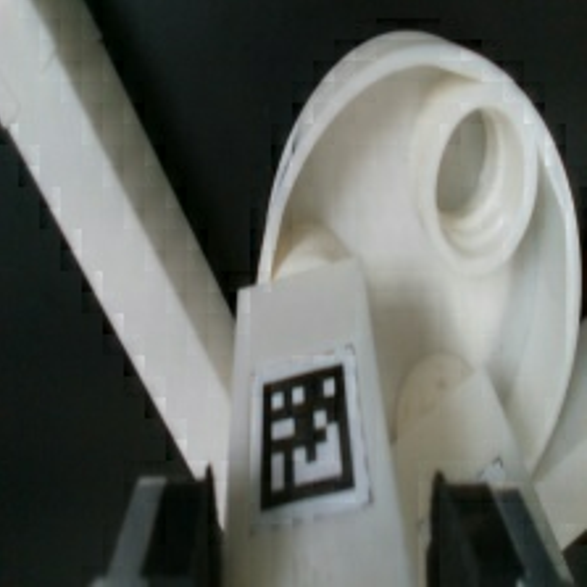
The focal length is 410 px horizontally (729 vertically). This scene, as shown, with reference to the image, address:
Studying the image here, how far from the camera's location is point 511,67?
141mm

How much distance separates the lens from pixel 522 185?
0.121 m

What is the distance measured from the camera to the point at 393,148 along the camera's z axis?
139 mm

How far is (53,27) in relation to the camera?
0.385 feet

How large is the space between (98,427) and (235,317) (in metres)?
0.065

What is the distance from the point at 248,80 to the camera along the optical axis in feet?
0.472

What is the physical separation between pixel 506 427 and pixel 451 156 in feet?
0.174

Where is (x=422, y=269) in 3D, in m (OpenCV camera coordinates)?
(0.046, -0.005, 0.149)

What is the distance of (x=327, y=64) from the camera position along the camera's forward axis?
0.466 ft

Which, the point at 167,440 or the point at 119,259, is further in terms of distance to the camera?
the point at 167,440

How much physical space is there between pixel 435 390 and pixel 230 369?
71mm

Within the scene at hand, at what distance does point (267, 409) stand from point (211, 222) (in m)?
0.070

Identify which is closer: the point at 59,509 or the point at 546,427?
the point at 546,427

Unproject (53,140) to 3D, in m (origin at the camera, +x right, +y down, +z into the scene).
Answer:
(-0.068, -0.024, 0.118)

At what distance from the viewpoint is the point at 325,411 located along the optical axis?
9.2cm

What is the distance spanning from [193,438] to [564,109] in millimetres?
142

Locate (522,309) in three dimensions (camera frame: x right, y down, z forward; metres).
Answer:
(0.082, 0.003, 0.149)

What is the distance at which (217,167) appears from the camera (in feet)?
0.493

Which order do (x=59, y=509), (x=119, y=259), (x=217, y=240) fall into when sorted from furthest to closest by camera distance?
1. (x=59, y=509)
2. (x=217, y=240)
3. (x=119, y=259)

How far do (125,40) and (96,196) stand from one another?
3.8 centimetres

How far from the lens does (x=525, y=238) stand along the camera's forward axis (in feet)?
0.473

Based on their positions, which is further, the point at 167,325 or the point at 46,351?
the point at 46,351

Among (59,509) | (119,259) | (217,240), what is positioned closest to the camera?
(119,259)
